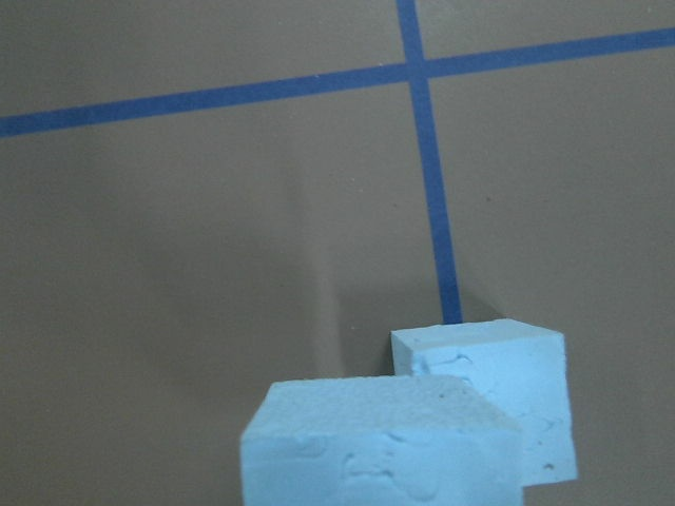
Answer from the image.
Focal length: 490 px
[request] Can you measure the spot at pixel column 160, row 210 to the spot at pixel column 127, row 43? In centimeters, please.
[reply] 8.5
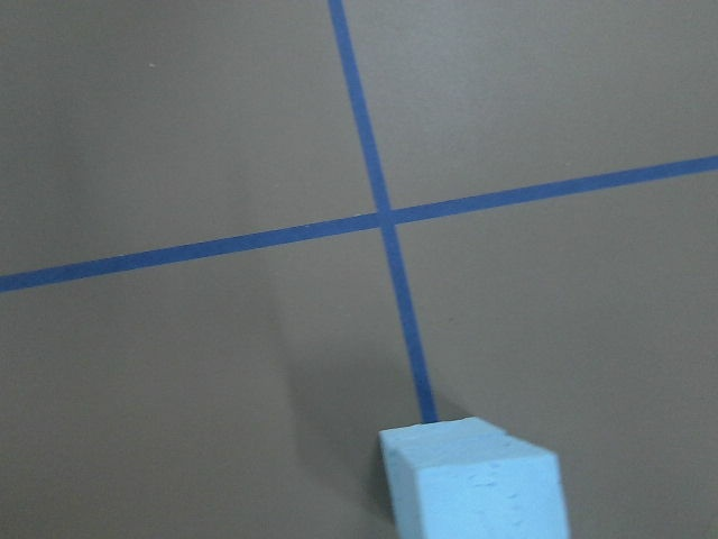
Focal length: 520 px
[request] Can you measure the spot at pixel column 215, row 140 to the spot at pixel column 368, row 469? In centimeters, please.
[reply] 22.4
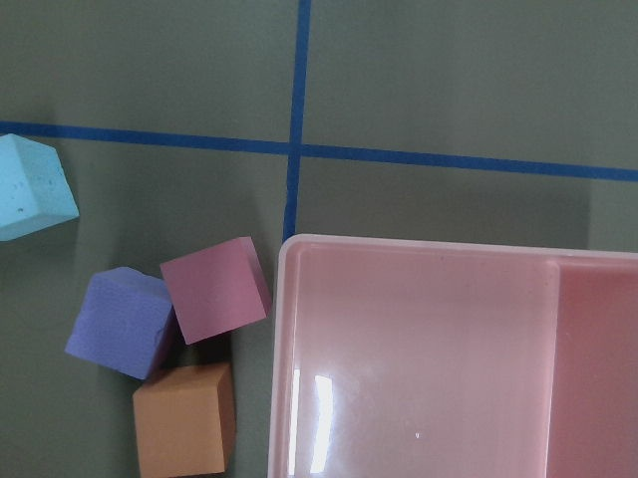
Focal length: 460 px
[request] Can you measure the spot at pixel column 264, row 369 to the spot at pixel column 498, row 22? In centimeters, please.
[reply] 34.9
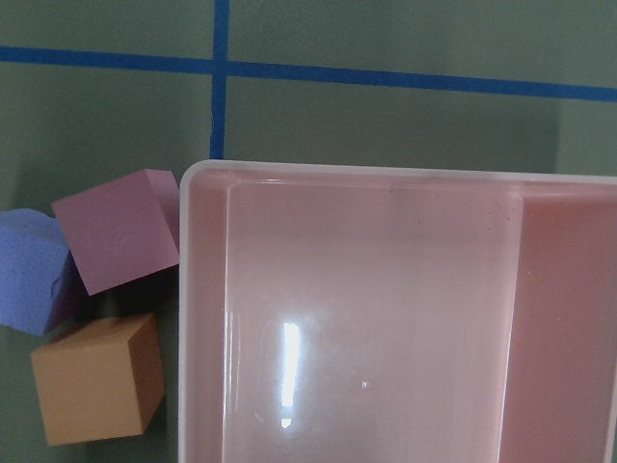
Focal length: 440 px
[request] Can you measure the spot at pixel column 261, row 223 to the spot at pixel column 571, row 380? In centimeters, please.
[reply] 23.0
